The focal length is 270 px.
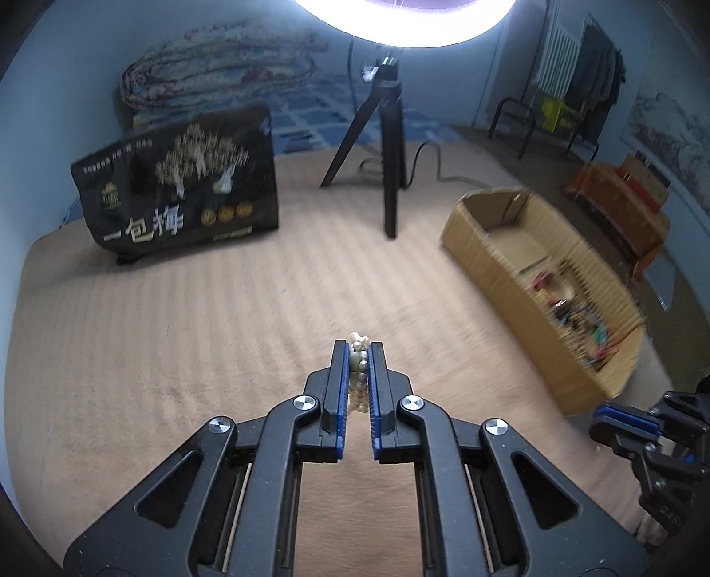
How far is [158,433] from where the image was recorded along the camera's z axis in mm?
149

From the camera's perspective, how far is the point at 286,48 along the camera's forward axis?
66.0cm

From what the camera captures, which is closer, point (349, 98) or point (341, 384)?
point (341, 384)

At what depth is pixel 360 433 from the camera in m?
0.178

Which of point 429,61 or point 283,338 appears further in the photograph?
point 429,61

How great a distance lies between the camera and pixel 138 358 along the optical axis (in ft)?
0.605

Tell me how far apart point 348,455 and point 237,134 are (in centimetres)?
28.4

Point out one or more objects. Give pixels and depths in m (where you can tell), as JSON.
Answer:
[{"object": "tan blanket", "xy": [177, 333], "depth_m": 0.208}, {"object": "black printed bag", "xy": [177, 190], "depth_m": 0.223}, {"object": "white pearl necklace", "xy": [358, 363]}, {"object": "open cardboard box", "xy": [483, 262], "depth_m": 0.245}, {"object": "black tripod", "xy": [386, 147], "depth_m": 0.272}]

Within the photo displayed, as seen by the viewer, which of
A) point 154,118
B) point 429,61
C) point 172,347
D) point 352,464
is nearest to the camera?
point 352,464

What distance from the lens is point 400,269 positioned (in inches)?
11.20

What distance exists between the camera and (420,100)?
1525 mm

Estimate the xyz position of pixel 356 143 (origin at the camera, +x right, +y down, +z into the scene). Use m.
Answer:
(0.002, -0.271, 0.499)

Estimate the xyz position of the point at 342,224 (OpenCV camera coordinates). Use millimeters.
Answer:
(-16, -65, 321)

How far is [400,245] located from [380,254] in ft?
0.099

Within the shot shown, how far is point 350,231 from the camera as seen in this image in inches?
12.46

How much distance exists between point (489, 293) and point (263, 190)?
0.827ft

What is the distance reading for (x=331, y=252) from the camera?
290 mm

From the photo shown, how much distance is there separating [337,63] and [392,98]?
135.3 centimetres
